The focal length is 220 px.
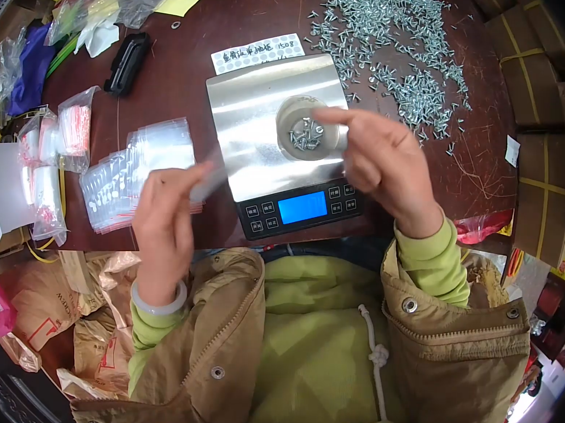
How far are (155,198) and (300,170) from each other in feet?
0.534

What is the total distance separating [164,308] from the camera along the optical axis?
0.215m

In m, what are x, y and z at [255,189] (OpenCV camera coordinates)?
(-0.031, -0.025, 0.261)

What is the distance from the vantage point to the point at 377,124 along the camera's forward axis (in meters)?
0.149

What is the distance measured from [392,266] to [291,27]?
0.347 metres

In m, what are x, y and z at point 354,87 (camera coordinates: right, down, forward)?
(0.102, -0.172, 0.264)

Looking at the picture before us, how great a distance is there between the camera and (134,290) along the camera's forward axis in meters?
0.201

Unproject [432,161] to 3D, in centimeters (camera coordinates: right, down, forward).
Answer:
(23.9, -7.8, 28.9)

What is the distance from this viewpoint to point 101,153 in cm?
27.4

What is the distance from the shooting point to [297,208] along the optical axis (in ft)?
0.929

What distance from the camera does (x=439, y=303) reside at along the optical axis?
0.153m

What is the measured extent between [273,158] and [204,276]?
0.250m

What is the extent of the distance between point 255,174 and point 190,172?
9.6 cm

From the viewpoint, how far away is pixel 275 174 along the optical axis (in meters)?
0.257

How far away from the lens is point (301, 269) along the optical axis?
0.306 meters

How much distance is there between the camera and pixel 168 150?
266 mm

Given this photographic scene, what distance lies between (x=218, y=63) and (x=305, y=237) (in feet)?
0.901
